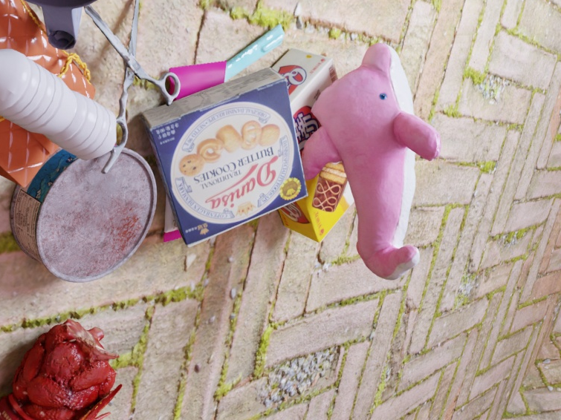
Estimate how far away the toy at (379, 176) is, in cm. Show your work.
Opposite edges: (379, 43), (380, 277)
Physical size ≈ 26.3 cm
Size in the image = sqrt((380 - 379)^2 + (277 - 43)^2) = 234 px
Focal length ≈ 680 px
Depth = focal length * physical size / size in the image = 680 * 26.3 / 234 = 76.4 cm
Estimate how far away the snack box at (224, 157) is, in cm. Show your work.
Opposite edges: (162, 180), (295, 133)
Physical size ≈ 14.4 cm
Size in the image = sqrt((295 - 162)^2 + (180 - 133)^2) = 141 px
Depth = focal length * physical size / size in the image = 680 * 14.4 / 141 = 69.4 cm
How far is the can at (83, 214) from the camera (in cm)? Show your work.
Opposite edges: (10, 214), (154, 214)
Physical size ≈ 13.1 cm
Size in the image = 154 - 10 = 144 px
Depth = focal length * physical size / size in the image = 680 * 13.1 / 144 = 61.9 cm
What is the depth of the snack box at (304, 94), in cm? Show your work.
Opposite edges: (309, 52), (317, 242)
Physical size ≈ 23.4 cm
Size in the image = sqrt((317 - 309)^2 + (242 - 52)^2) = 190 px
Depth = focal length * physical size / size in the image = 680 * 23.4 / 190 = 83.7 cm
